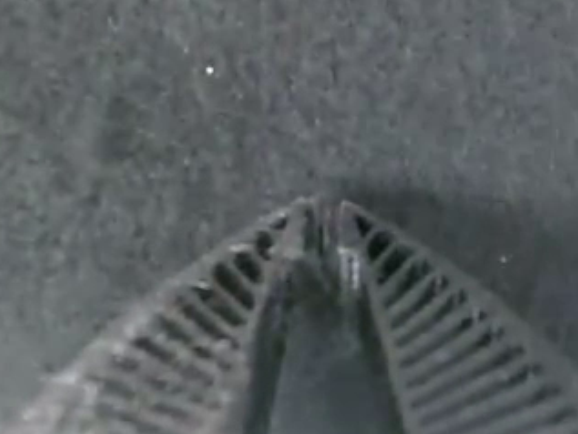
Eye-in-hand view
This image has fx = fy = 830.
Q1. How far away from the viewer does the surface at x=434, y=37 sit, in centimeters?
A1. It's roughly 13 centimeters from the lens.

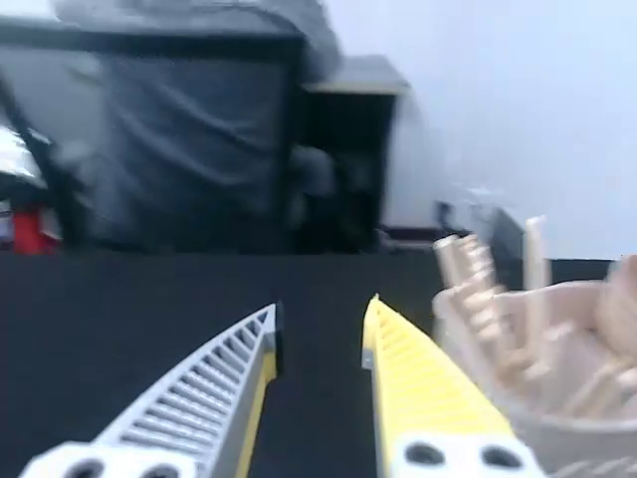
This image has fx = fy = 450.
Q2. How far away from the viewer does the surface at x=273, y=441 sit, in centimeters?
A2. It's roughly 31 centimeters from the lens.

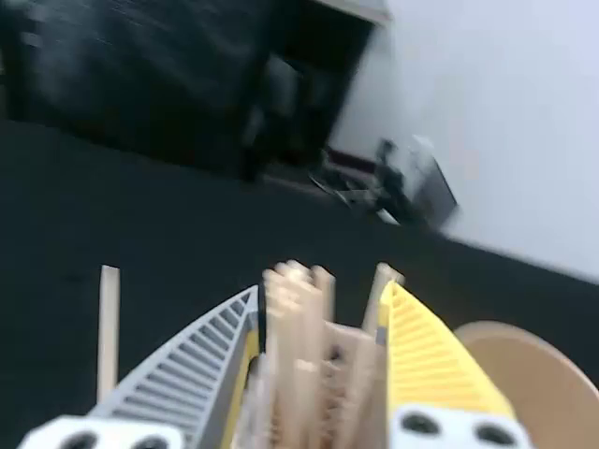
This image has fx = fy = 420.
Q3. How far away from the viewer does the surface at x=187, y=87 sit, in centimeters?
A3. It's roughly 63 centimeters from the lens.

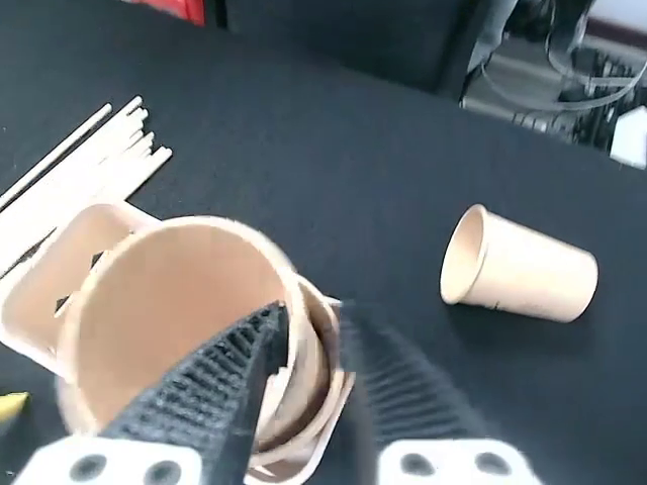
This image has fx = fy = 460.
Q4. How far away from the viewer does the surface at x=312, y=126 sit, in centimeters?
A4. It's roughly 43 centimeters from the lens.

